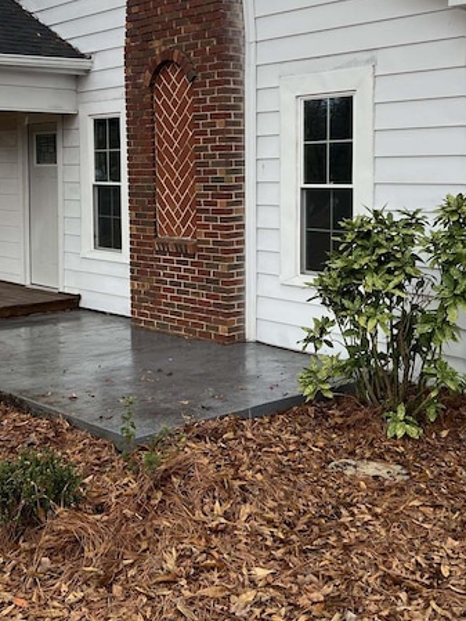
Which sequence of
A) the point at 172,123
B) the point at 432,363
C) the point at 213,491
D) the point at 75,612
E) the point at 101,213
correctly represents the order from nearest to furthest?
the point at 75,612
the point at 213,491
the point at 432,363
the point at 172,123
the point at 101,213

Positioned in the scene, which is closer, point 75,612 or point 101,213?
point 75,612

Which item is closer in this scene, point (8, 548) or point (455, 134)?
point (8, 548)

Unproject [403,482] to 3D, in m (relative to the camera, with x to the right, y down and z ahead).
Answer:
(0.93, 0.93, 4.73)

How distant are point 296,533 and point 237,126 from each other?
4.10 m

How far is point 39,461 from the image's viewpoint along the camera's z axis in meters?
4.40

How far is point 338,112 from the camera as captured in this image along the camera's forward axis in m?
6.49

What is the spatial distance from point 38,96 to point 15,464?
5.64m

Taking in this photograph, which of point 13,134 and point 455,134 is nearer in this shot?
point 455,134

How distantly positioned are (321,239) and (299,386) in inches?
56.0

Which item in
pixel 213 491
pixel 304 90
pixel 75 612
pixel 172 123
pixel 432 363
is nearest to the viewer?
pixel 75 612

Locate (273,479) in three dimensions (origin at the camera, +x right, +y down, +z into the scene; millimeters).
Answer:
(216, 896, 4657)

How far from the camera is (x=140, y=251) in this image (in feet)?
27.6

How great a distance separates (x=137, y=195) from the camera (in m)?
8.31

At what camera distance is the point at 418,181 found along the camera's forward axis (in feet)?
19.5

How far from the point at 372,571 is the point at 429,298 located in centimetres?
240

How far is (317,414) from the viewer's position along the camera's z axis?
5.81 meters

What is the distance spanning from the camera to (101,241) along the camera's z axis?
30.9 ft

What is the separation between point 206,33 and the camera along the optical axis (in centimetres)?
722

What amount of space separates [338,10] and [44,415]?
146 inches

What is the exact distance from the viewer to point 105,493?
4.51m

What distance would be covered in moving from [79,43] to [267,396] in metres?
5.39

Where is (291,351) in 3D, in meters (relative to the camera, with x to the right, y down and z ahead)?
(0.49, 0.34, 7.19)
